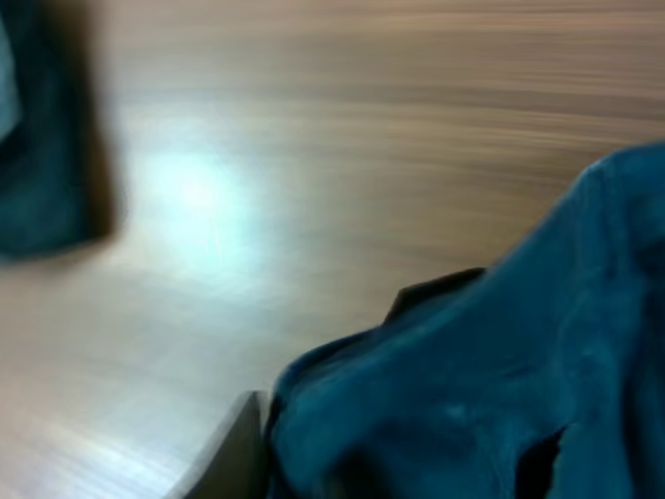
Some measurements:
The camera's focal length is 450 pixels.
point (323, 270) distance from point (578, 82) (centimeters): 19.7
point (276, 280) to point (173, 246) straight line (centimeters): 9.1
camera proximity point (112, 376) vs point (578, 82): point (578, 82)
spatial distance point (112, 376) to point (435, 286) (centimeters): 25.5
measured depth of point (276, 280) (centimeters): 31.8
